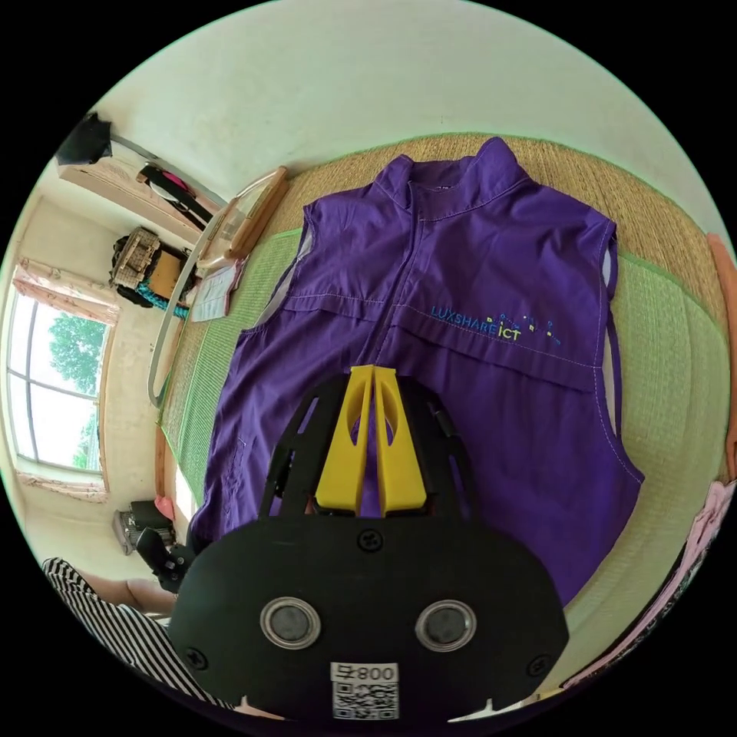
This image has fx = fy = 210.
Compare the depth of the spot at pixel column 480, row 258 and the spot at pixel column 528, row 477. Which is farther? The spot at pixel column 480, row 258.
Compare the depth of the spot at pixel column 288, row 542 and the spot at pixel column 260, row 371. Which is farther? The spot at pixel column 260, row 371.
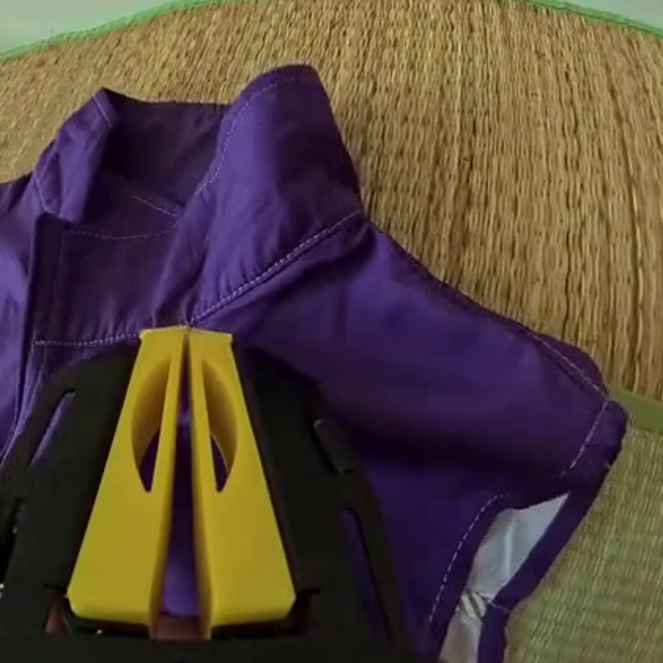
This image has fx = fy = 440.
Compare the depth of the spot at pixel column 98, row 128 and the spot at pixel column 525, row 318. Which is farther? The spot at pixel column 98, row 128.
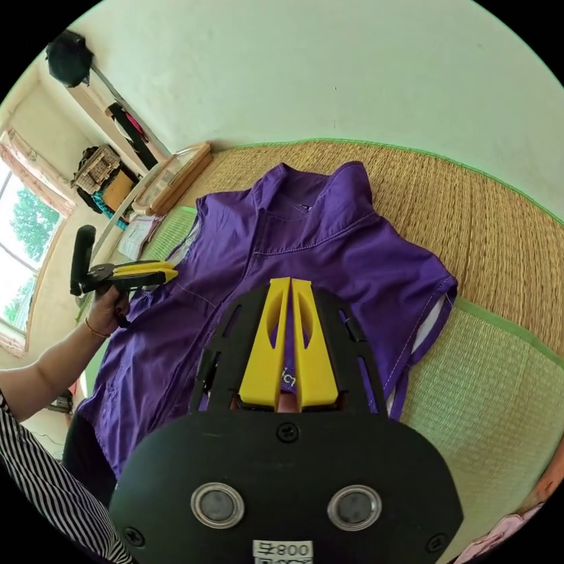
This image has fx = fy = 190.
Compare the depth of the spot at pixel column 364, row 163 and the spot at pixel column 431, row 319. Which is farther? The spot at pixel column 364, row 163.
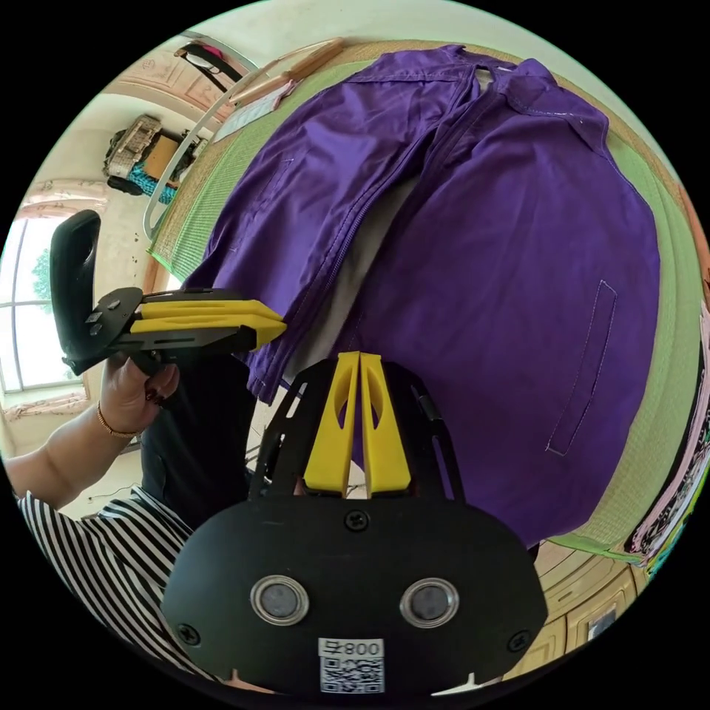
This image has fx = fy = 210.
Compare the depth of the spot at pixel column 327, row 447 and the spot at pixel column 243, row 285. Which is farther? The spot at pixel column 243, row 285.
